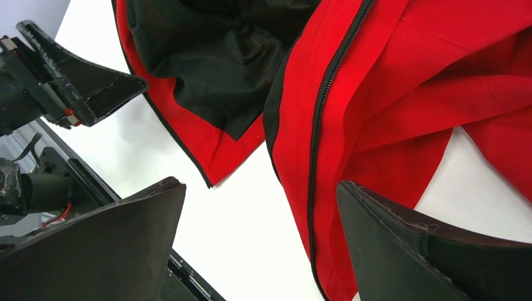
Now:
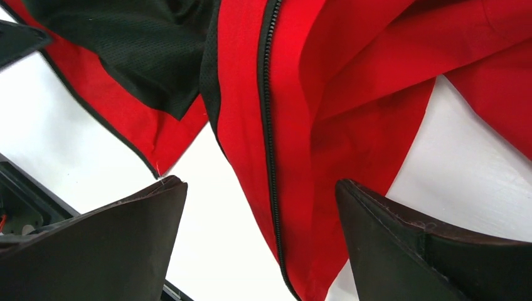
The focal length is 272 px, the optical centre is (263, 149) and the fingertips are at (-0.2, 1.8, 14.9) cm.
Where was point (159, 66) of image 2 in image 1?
[227, 96]
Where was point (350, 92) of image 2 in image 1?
[382, 132]
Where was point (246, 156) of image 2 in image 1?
[295, 175]
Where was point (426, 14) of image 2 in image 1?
[447, 80]
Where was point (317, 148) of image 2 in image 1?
[350, 175]
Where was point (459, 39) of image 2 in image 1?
[473, 101]
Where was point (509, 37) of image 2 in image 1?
[511, 104]
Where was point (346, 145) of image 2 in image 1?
[374, 175]
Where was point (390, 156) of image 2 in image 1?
[411, 188]
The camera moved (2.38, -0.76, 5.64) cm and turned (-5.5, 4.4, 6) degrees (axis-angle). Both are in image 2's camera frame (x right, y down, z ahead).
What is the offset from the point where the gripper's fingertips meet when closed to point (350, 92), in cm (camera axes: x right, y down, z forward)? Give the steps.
Same point in image 1: (382, 132)
Lens distortion: small
Corrected for the turn = (382, 132) rotated by (5.5, -4.4, -6) degrees = (356, 95)
Parallax in x = 356 − 350 = 6 px, too small to triangulate
Depth by eye ≈ 18.3 cm
Right of the camera = (x − centre x) × depth ÷ focal length = (350 − 263) × 18.3 ÷ 272 = 5.9 cm
Down from the camera = (y − centre y) × depth ÷ focal length = (92 − 149) × 18.3 ÷ 272 = -3.8 cm
Offset = (right, down, depth) − fingertips = (5.9, -3.8, 18.3) − (-0.2, 1.8, 14.9) = (6.1, -5.6, 3.4) cm
Between the fingers? no
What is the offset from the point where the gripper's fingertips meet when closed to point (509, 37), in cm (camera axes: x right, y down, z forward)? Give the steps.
Same point in image 1: (511, 104)
Lens distortion: small
Corrected for the turn = (511, 104) rotated by (5.5, -4.4, -6) degrees = (474, 57)
Parallax in x = 474 − 509 = -35 px
Pixels from centre = 474 − 263 = 211 px
Depth = (focal length × move right − pixels from centre × move ahead) ÷ parallax = (272 × 2.38 − 211 × 5.64) ÷ (-35) = (647.36 − 1190.04) ÷ (-35) = -542.68 ÷ (-35) = 15.5 cm
Right of the camera ≈ 14.2 cm
Down from the camera ≈ -6.4 cm
Offset = (right, down, depth) − fingertips = (14.2, -6.4, 15.5) − (-0.2, 1.8, 14.9) = (14.4, -8.2, 0.6) cm
Between the fingers? no
